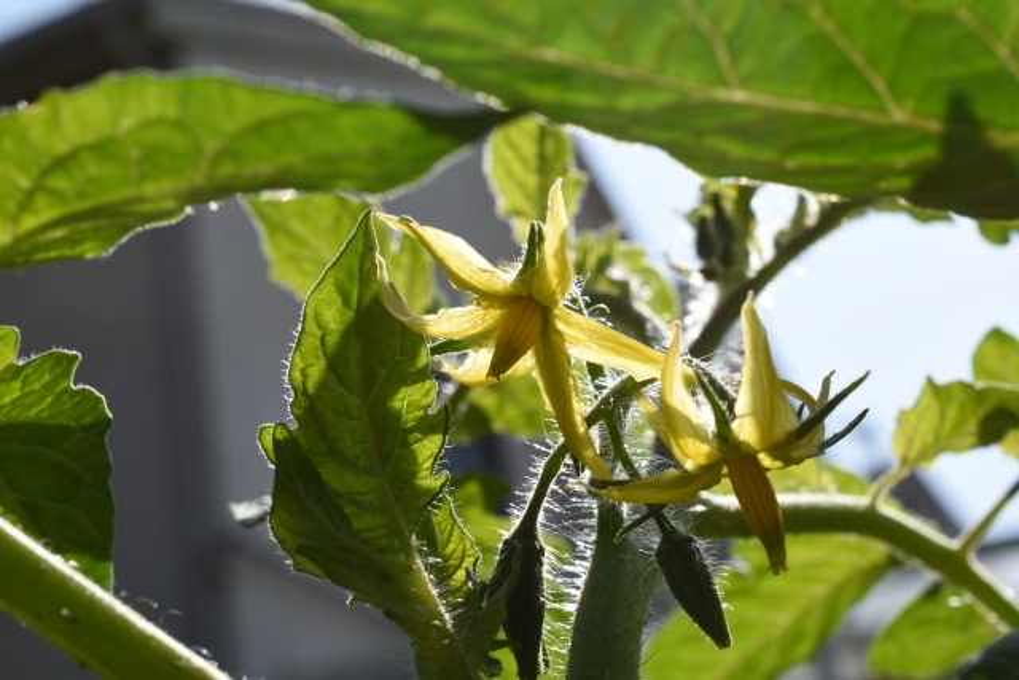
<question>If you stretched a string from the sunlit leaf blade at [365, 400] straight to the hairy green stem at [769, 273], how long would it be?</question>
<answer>~0.06 metres.</answer>
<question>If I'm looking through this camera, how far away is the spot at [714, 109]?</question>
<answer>~0.12 metres.</answer>
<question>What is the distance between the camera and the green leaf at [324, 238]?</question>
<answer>~0.18 metres.</answer>
